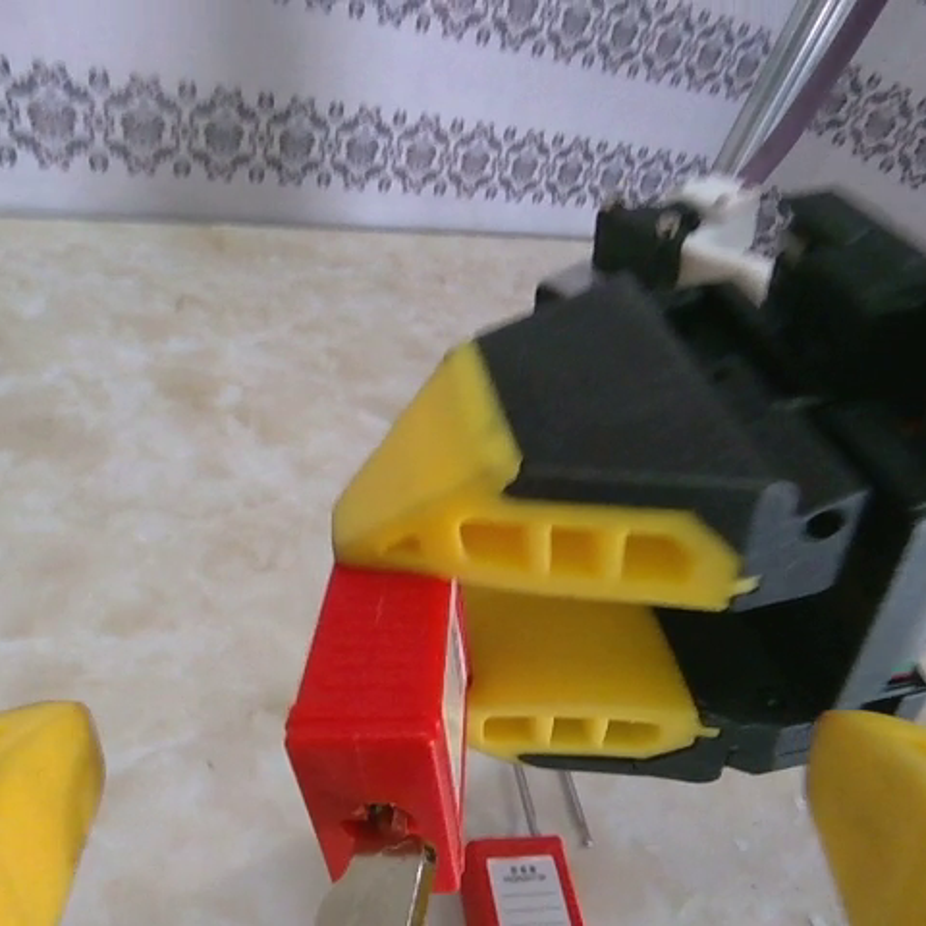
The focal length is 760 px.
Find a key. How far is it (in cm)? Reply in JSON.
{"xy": [375, 896], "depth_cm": 9.8}
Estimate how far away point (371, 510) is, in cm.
12.1
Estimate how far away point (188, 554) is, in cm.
36.6
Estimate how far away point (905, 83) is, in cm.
71.4
